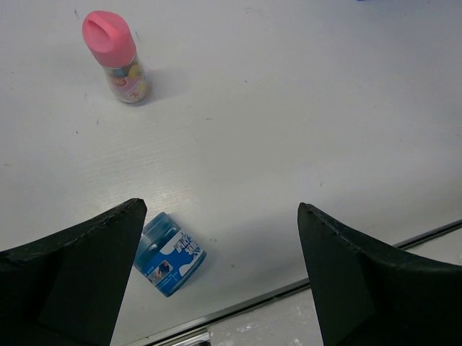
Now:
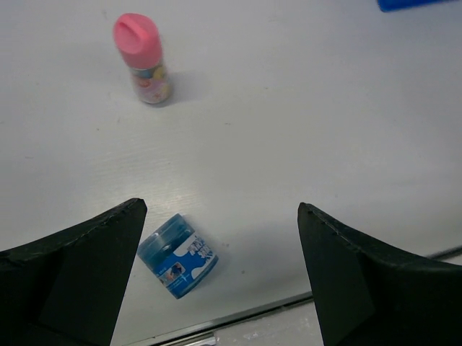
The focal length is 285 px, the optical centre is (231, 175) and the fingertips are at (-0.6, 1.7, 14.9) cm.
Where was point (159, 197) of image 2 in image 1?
[143, 196]
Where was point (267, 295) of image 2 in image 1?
[258, 288]
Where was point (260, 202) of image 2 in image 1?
[249, 196]
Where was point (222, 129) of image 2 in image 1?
[205, 125]
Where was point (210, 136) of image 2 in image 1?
[192, 133]
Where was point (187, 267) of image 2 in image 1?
[174, 265]
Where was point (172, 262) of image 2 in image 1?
[160, 261]
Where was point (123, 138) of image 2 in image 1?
[104, 140]
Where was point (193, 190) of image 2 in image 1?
[179, 188]
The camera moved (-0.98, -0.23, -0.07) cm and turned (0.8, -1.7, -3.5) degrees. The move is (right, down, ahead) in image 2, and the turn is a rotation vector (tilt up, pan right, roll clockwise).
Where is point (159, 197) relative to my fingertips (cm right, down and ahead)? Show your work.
In image 1: (143, 196)
Lens distortion: small
Without the rotation = (143, 196) rotated by (-0.8, 1.7, 3.5) degrees = (151, 195)
Disparity in x = 151 − 159 = -8 px, too small to triangulate
Depth ≈ 35.8 cm
Right of the camera = (x − centre x) × depth ÷ focal length = (159 − 231) × 35.8 ÷ 285 = -9.0 cm
Down from the camera = (y − centre y) × depth ÷ focal length = (197 − 175) × 35.8 ÷ 285 = 2.8 cm
Offset = (right, down, depth) − fingertips = (-9.0, 2.8, 35.8) − (-0.6, 1.7, 14.9) = (-8.4, 1.1, 20.9) cm
Between the fingers? no
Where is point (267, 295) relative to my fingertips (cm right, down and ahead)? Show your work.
In image 1: (258, 288)
Lens distortion: small
Without the rotation = (258, 288) rotated by (-0.8, 1.7, 3.5) degrees = (260, 295)
Disparity in x = 260 − 267 = -7 px, too small to triangulate
Depth ≈ 35.4 cm
Right of the camera ≈ 4.6 cm
Down from the camera ≈ 15.1 cm
Offset = (right, down, depth) − fingertips = (4.6, 15.1, 35.4) − (-0.6, 1.7, 14.9) = (5.2, 13.4, 20.5) cm
Between the fingers? no
